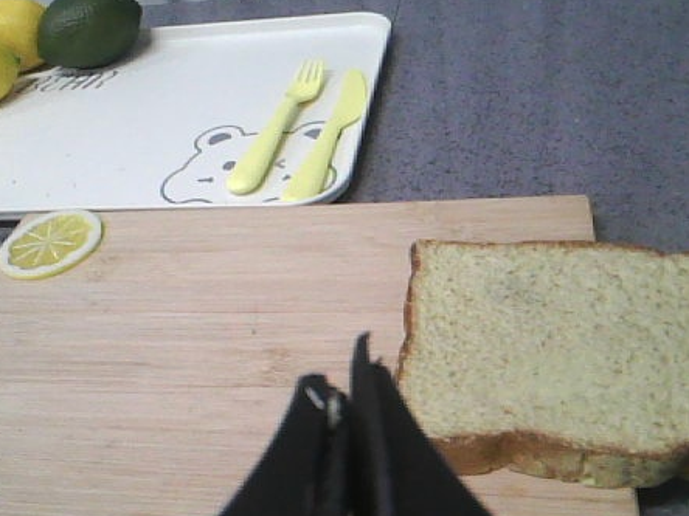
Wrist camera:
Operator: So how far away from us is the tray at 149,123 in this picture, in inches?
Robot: 22.0 inches
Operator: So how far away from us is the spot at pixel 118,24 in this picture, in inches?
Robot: 25.0 inches
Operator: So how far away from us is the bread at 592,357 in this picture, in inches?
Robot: 11.5 inches
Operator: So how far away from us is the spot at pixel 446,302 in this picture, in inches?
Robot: 13.0 inches
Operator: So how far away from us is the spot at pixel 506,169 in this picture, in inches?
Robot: 17.4 inches
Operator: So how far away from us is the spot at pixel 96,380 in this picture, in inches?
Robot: 13.7 inches
